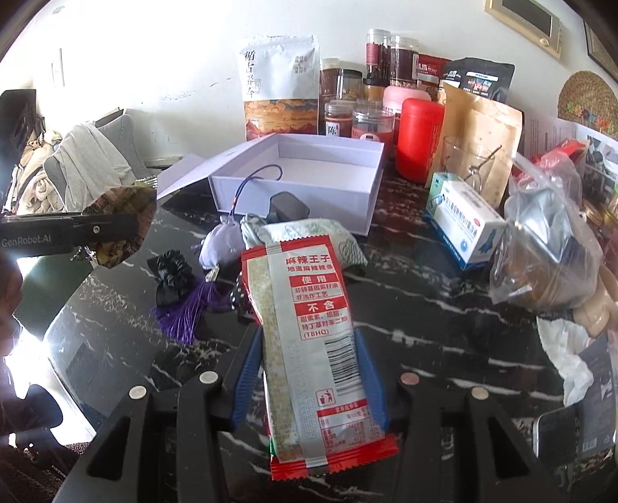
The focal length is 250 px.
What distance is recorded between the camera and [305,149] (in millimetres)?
479

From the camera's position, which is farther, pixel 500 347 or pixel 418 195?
pixel 418 195

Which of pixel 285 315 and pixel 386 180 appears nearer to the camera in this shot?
pixel 285 315

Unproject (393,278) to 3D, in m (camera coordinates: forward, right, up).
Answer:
(0.251, 0.090, -0.028)

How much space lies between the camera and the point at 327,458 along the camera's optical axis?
0.08m

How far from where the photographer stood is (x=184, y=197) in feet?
1.32

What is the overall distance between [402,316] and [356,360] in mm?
128

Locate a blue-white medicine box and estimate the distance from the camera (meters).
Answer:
(466, 224), 0.241 meters

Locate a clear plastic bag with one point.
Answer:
[550,244]

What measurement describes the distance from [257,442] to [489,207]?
32.7 centimetres

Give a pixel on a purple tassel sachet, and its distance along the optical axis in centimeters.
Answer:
[213, 252], 24.6 centimeters

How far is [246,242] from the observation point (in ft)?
0.80

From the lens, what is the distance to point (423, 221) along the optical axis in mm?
330

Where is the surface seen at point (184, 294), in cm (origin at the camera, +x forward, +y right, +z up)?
(23.5, -13.2, -4.4)

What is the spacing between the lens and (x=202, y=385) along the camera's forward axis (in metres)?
0.07

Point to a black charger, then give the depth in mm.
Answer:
(287, 206), 270 mm

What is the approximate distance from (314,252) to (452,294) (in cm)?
17.6

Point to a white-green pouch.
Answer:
(310, 234)

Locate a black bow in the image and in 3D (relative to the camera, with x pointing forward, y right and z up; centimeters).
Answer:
(173, 277), at (24.0, -14.8, -2.6)

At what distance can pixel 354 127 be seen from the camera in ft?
1.44

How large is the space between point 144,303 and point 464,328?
0.34 metres

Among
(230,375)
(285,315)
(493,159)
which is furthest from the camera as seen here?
(493,159)

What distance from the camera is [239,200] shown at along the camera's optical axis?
334mm
